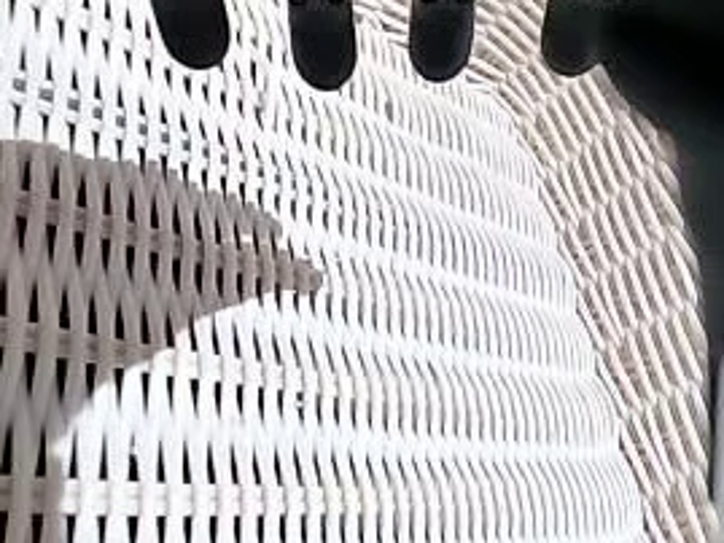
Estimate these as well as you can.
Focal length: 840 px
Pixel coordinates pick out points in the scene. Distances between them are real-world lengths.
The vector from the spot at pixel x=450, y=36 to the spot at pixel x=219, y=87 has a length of nine centimetres.
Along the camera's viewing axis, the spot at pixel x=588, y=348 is thirty centimetres out.
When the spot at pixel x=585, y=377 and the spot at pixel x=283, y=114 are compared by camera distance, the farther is the spot at pixel x=585, y=377.
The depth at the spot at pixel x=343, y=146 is twenty-six centimetres.
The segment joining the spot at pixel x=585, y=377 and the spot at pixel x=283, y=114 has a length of fourteen centimetres.
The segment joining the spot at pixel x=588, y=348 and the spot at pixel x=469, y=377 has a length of seven centimetres.
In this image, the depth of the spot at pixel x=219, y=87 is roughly twenty-three centimetres.
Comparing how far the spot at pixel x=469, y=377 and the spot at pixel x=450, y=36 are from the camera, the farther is the spot at pixel x=469, y=377.
